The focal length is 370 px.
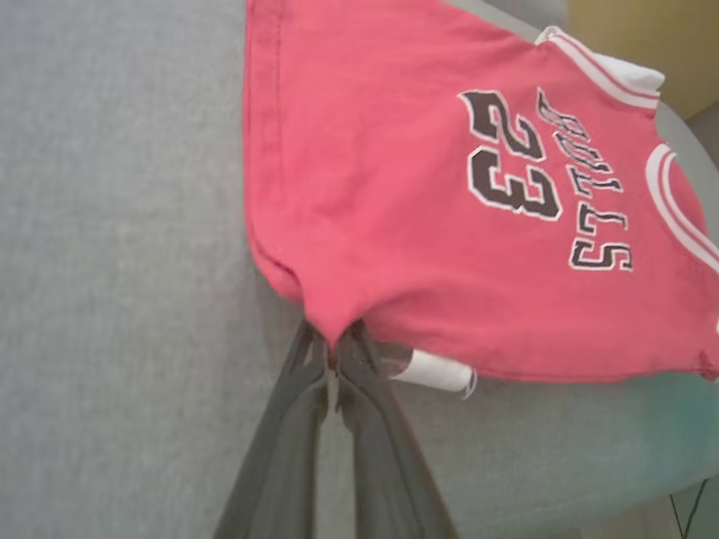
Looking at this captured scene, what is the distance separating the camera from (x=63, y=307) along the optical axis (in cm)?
12.4

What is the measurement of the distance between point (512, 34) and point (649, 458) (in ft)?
1.144

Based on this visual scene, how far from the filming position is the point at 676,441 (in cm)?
26.8

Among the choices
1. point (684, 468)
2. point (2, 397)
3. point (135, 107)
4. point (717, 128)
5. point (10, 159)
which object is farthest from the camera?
point (717, 128)

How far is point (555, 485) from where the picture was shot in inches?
8.17

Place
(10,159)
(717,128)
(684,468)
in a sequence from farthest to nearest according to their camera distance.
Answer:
(717,128), (684,468), (10,159)

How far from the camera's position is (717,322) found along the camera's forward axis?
0.287 metres

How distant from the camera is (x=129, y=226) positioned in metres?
0.142

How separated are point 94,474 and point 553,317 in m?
0.236

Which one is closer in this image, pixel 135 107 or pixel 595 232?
pixel 135 107

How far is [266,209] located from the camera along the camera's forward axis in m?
0.165

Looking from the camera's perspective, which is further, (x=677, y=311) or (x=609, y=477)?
(x=677, y=311)

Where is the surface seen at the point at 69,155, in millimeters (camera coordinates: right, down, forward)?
(-119, -47, 141)

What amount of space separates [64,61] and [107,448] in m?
0.169

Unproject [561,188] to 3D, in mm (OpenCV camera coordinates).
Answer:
(147, -59, 278)

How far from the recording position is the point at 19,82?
0.142 m

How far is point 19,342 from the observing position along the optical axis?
0.115 meters

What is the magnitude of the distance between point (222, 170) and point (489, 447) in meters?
0.194

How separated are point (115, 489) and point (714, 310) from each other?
1.415 feet

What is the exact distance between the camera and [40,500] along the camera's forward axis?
10.7 cm

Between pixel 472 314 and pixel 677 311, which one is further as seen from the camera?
pixel 677 311

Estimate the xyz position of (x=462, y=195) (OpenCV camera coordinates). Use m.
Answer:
(0.061, -0.044, 0.226)

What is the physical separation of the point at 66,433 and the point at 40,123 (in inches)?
4.90
